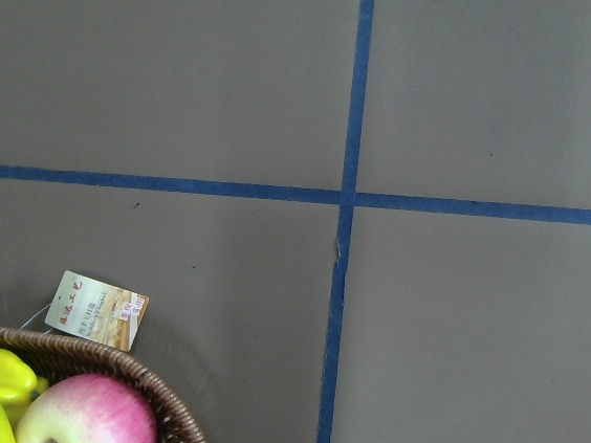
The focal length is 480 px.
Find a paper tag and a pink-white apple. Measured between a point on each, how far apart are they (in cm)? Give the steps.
Paper tag: at (91, 309), depth ~ 35.7 cm
Pink-white apple: at (87, 434), depth ~ 28.3 cm
Gap in the image plane ~ 7.3 cm
Depth gap = 35.7 - 28.3 = 7.4 cm
Total distance = sqrt(gap in the image plane**2 + depth gap**2) = sqrt(7.3**2 + 7.4**2) = 10.4 cm
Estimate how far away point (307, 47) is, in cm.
35.2
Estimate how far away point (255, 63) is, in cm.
35.7
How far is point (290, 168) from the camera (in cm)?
35.1
